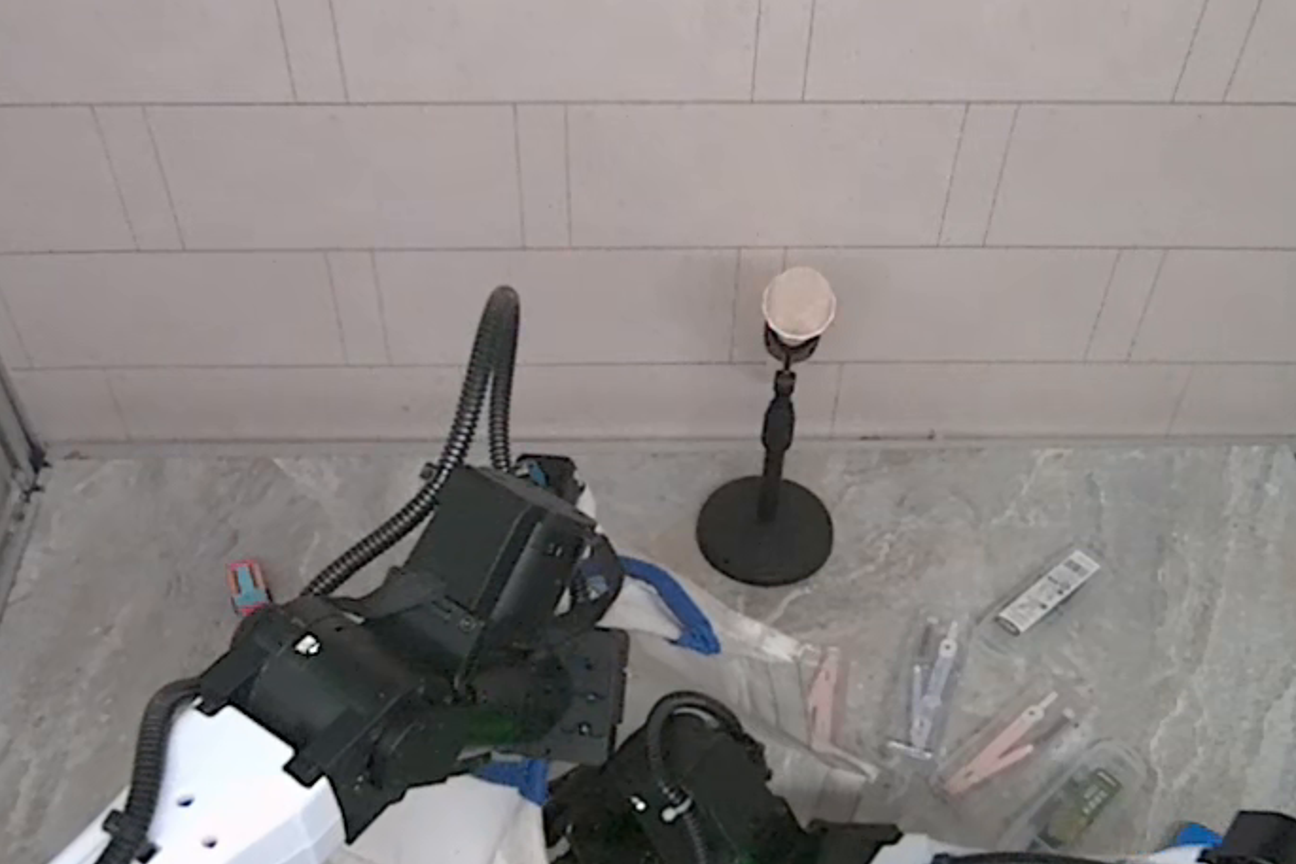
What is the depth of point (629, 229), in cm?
110.1
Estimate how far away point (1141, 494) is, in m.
1.201
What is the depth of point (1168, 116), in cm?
101.9
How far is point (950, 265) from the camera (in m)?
1.121
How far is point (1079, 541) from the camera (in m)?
1.161
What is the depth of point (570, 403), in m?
1.235
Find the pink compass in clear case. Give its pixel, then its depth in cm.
(996, 755), 101.6 cm
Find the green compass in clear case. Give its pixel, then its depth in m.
(1083, 806), 0.981 m
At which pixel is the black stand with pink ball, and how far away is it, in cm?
(770, 526), 115.2 cm
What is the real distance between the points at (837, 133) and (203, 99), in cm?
46.3
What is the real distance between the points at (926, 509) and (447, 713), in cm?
74.1
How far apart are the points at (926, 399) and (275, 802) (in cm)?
87.4
